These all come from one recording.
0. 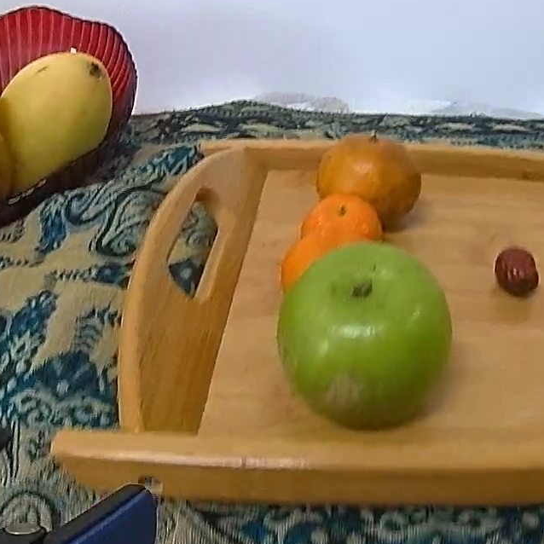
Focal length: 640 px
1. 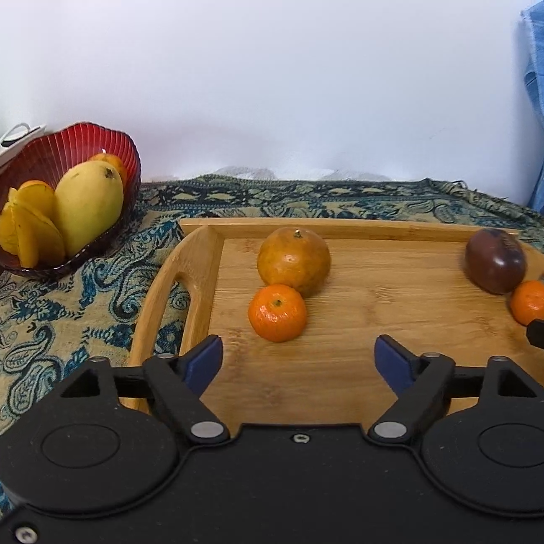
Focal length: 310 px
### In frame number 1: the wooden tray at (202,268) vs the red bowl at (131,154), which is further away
the red bowl

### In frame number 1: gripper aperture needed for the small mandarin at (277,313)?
About 36 millimetres across.

